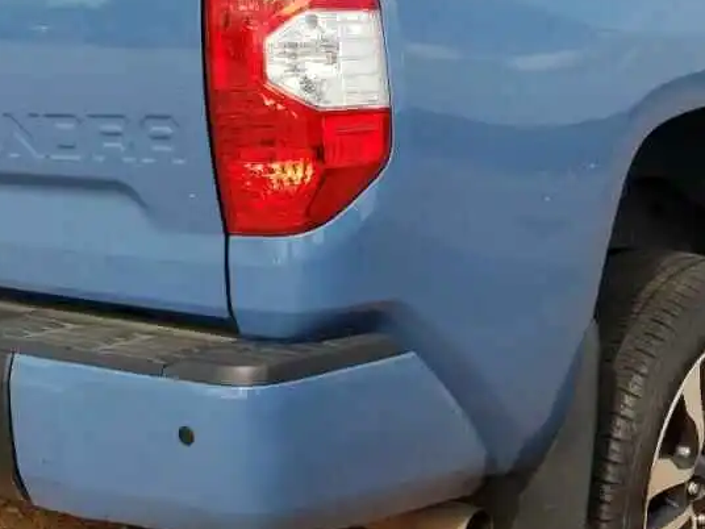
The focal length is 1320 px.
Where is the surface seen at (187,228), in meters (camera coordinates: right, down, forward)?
(-0.25, -0.06, 2.04)

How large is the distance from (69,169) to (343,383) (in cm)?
61

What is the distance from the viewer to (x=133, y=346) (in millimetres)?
2041

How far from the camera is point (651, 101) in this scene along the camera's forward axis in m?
2.37

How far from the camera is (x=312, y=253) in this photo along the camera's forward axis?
1.93 metres

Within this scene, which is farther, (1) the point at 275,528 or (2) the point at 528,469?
(2) the point at 528,469

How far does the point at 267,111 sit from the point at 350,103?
122 mm

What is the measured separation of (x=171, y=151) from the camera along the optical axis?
2.01 m

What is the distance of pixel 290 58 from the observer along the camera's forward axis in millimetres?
1910

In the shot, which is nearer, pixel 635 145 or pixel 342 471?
pixel 342 471

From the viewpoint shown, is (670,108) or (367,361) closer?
(367,361)

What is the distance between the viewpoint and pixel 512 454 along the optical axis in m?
2.25

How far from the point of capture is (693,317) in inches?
99.9

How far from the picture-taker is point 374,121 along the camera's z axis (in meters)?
1.94

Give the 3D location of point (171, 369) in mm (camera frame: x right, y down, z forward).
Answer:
(-260, 149, 1940)

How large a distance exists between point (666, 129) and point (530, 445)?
0.78 metres

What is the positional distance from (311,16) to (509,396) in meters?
0.72

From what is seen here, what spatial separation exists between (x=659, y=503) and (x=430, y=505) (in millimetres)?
558

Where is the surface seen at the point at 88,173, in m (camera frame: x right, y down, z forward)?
(-0.43, -0.15, 2.14)

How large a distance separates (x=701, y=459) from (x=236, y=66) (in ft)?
4.33

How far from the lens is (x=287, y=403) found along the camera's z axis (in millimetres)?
1878
